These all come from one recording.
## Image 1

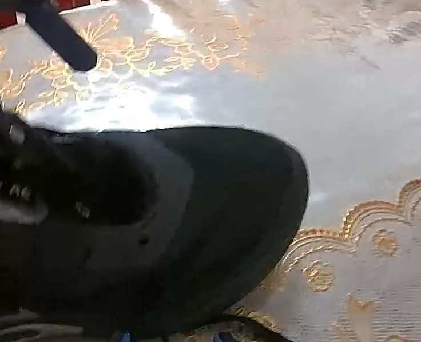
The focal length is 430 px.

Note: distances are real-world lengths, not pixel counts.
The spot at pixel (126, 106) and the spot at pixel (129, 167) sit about 158 mm from each other.
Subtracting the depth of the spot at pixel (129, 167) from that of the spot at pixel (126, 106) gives 148 mm.
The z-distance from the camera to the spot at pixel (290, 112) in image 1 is 338 mm.
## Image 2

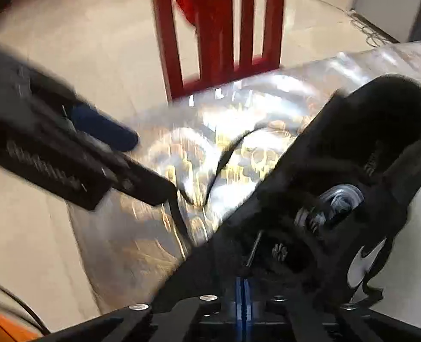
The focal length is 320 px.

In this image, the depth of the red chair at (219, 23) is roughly 747 mm.
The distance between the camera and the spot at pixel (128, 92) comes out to 1530 mm.
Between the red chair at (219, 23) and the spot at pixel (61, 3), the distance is 2456 mm.
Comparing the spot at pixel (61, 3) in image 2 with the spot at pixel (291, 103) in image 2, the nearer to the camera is the spot at pixel (291, 103) in image 2.
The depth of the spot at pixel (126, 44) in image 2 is 1816 mm.
